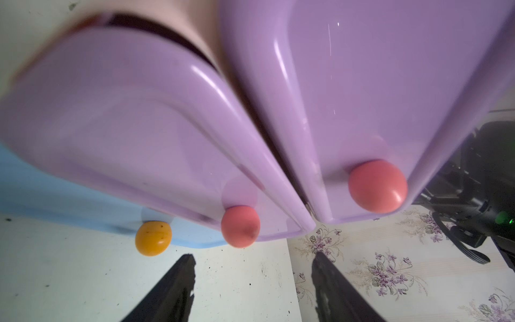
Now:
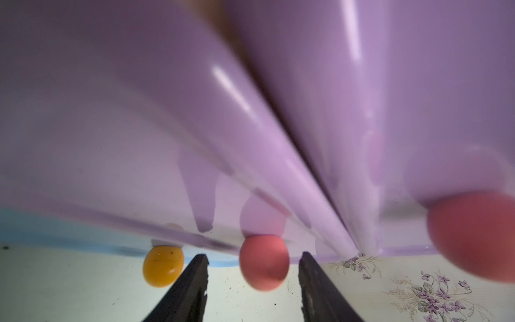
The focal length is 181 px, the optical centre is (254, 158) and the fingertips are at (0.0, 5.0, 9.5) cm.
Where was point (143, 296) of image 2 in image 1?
[134, 266]
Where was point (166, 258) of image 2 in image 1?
[157, 230]
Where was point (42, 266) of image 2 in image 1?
[41, 237]
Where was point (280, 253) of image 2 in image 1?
[253, 219]
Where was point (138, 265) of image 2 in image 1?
[127, 241]
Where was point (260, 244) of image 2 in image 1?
[238, 212]
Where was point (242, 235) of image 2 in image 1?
[223, 207]
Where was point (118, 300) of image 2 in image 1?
[110, 271]
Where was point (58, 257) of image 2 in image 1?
[55, 230]
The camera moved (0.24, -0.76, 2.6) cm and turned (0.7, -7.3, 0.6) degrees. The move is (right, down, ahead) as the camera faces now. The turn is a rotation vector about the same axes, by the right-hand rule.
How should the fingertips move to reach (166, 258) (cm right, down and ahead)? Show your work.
Same point in image 1: (157, 230)
Lens distortion: small
Corrected for the turn = (157, 230) rotated by (-0.7, 7.3, -0.6) degrees = (185, 229)
Disparity in y = 229 - 258 = -29 px
Pixels from centre = 229 - 158 = 71 px
Depth = (focal length * move down - pixels from centre * move ahead) / disparity = (181 * (-0.76) - 71 * 2.6) / (-29) = (-137.56 - 184.6) / (-29) = -322.16 / (-29) = 11.1 cm
Right of the camera: about -5.4 cm
Down from the camera: about 5.7 cm
Offset = (right, down, depth) - fingertips = (-5.4, 5.7, 11.1) - (0.0, 5.0, 9.5) = (-5.4, 0.7, 1.6) cm
Between the fingers? no
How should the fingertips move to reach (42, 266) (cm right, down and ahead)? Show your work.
Same point in image 1: (41, 237)
Lens distortion: small
Corrected for the turn = (41, 237) rotated by (-0.7, 7.3, -0.6) degrees = (89, 231)
Disparity in x = 89 - 42 = 47 px
Pixels from centre = 89 - 254 = -165 px
Depth = (focal length * move right - pixels from centre * move ahead) / disparity = (181 * 0.24 - (-165) * 2.6) / 47 = (43.44 - (-429)) / 47 = 472.44 / 47 = 10.1 cm
Right of the camera: about -11.9 cm
Down from the camera: about 5.7 cm
Offset = (right, down, depth) - fingertips = (-11.9, 5.7, 10.1) - (0.0, 5.0, 9.5) = (-11.9, 0.7, 0.6) cm
Between the fingers? no
